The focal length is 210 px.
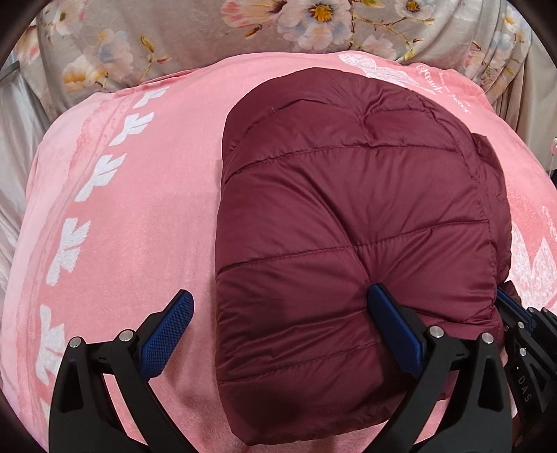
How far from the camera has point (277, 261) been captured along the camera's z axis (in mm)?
103

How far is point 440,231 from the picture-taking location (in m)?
0.100

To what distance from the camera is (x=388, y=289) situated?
0.099 m

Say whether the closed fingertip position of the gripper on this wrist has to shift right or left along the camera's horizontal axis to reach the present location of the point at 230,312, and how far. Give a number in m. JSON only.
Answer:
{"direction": "left", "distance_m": 0.024}

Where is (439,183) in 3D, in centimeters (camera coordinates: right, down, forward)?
(10.4, -2.7, 10.8)

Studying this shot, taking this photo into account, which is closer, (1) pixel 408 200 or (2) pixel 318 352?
(2) pixel 318 352

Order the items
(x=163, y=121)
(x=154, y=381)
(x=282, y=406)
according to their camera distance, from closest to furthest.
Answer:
(x=282, y=406) < (x=154, y=381) < (x=163, y=121)

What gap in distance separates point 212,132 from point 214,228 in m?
0.188

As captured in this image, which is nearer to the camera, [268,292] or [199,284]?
[268,292]

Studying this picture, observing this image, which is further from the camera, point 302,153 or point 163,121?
point 163,121

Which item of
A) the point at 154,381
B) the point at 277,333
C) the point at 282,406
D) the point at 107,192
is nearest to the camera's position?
the point at 282,406

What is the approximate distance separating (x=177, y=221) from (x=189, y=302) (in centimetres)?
11.4

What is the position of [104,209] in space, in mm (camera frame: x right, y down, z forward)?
(-242, -21, 224)

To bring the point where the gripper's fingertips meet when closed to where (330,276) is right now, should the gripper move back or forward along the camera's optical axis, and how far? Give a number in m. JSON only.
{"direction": "back", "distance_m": 0.030}

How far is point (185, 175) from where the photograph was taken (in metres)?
0.241

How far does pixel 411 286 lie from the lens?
9.4 centimetres

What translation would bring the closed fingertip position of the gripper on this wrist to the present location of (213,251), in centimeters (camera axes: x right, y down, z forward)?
(-5.5, -1.3, 4.4)

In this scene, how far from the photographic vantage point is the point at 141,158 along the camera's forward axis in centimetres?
28.6

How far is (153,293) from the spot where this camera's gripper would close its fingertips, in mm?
113

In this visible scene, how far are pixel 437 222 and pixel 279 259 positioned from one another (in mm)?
96

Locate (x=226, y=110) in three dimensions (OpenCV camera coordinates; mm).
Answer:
(-93, -203, 334)

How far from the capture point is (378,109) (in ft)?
0.463

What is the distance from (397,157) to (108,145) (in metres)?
0.506

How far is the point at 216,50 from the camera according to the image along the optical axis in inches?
16.87

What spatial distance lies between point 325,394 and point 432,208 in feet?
0.380

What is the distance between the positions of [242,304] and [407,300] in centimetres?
8.7

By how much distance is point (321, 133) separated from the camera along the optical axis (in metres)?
0.126
